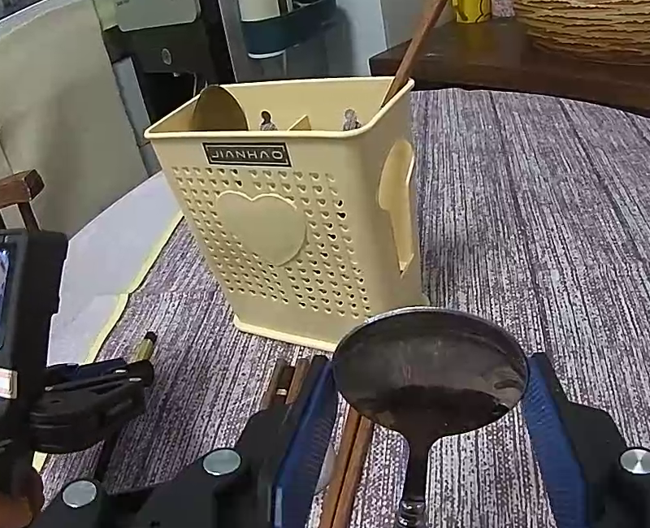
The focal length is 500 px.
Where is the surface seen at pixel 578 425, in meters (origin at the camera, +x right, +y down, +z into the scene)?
(0.046, 0.031, 0.081)

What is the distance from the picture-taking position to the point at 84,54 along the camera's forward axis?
0.913 metres

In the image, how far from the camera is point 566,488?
0.239 feet

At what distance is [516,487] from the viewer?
0.215 m

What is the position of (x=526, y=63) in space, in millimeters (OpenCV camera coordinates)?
(299, -308, 675)

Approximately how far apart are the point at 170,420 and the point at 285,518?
25.2 cm

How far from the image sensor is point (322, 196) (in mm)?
233

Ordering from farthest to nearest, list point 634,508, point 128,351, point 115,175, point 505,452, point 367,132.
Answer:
point 115,175 → point 128,351 → point 505,452 → point 367,132 → point 634,508

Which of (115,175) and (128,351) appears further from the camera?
(115,175)

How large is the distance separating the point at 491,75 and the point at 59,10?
2.837ft

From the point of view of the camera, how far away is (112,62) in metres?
0.968

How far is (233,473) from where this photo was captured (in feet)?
0.262

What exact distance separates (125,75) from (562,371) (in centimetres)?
105.4

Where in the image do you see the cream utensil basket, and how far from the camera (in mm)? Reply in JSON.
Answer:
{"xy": [299, 220], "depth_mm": 252}

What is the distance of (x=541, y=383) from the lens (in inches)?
3.92

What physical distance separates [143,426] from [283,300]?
0.419ft

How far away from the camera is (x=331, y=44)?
966mm

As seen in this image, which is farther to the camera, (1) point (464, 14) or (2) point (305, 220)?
(1) point (464, 14)
